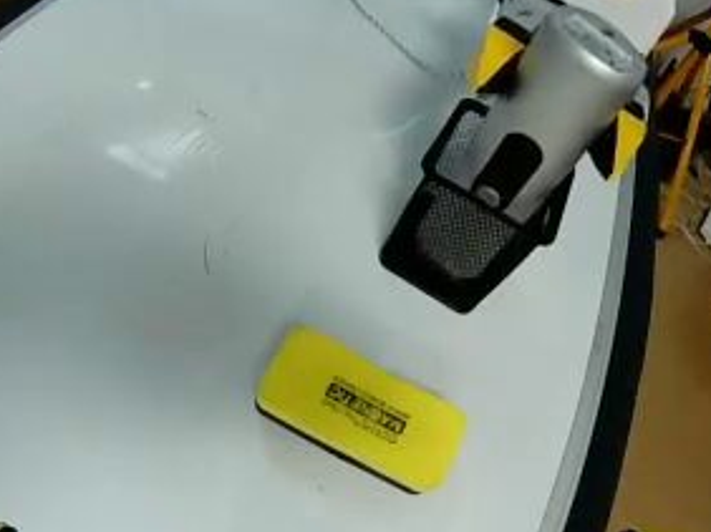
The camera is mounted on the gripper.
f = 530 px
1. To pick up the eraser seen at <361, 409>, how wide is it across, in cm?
Close to 5.0 cm.
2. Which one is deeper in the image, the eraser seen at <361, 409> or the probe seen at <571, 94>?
The farther one is the eraser.
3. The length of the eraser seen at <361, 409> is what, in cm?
Roughly 11.1 cm.
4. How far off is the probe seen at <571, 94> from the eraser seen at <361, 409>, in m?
Somewhere around 0.183 m.
